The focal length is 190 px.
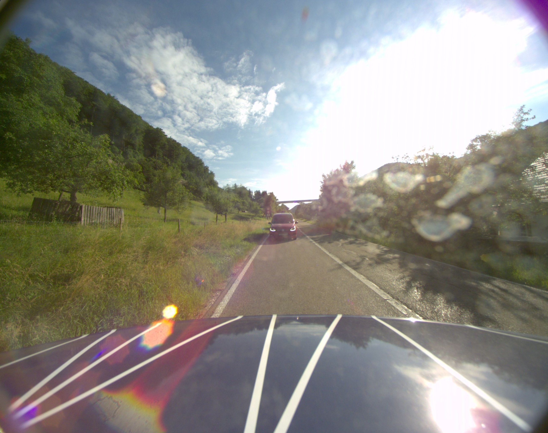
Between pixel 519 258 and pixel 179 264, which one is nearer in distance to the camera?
pixel 179 264

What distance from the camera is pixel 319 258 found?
744 centimetres

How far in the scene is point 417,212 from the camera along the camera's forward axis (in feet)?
30.8

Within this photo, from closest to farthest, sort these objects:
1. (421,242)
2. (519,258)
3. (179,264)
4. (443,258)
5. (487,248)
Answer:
(179,264) → (443,258) → (519,258) → (487,248) → (421,242)

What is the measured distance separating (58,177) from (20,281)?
29.6 feet

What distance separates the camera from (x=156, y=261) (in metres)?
5.12

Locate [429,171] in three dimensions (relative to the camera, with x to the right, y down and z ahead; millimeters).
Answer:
(8025, -2423, 10030)

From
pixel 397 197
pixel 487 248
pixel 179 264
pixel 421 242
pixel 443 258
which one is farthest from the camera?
pixel 397 197

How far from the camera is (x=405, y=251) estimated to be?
7854mm

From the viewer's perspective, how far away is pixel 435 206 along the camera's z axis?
8827mm

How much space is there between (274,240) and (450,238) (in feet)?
30.7

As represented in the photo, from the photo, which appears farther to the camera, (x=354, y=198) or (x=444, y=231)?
(x=354, y=198)

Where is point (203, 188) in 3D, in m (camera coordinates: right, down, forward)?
(-20.68, -8.80, 55.67)

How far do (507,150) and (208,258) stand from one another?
51.9ft

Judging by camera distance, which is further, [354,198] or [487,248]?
[354,198]

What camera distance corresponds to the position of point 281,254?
853 cm

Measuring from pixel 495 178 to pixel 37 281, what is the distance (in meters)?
18.6

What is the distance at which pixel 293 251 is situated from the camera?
903cm

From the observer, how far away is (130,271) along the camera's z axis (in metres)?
4.93

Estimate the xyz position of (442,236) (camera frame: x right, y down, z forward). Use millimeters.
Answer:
(7397, 808, 8491)

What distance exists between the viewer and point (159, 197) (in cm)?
1723

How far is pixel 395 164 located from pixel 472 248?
411 inches

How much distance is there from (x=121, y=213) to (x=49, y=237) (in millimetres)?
4897
